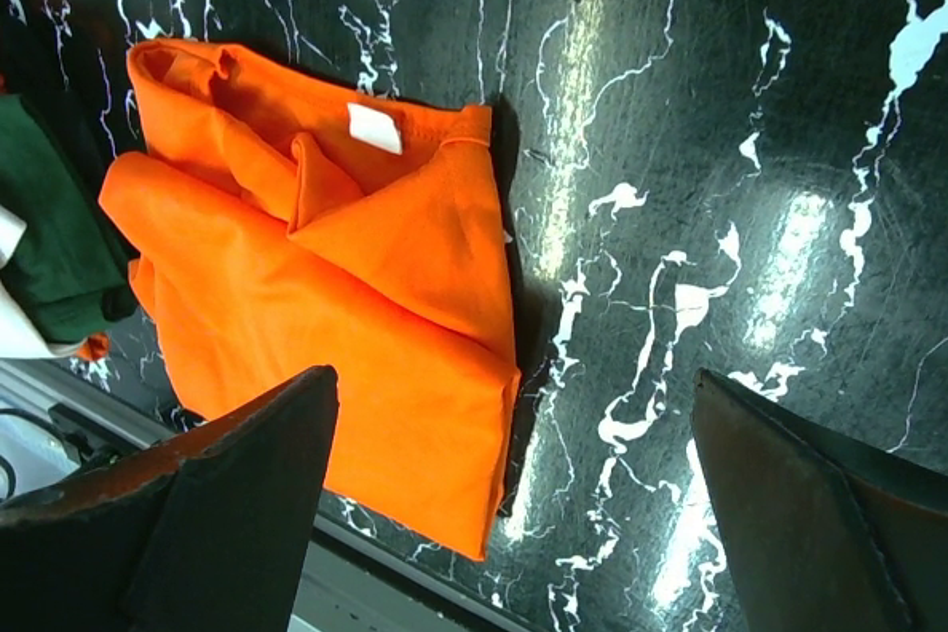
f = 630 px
Is the dark green t-shirt near 56,230 to the gripper's left or to its right?
=> Left.
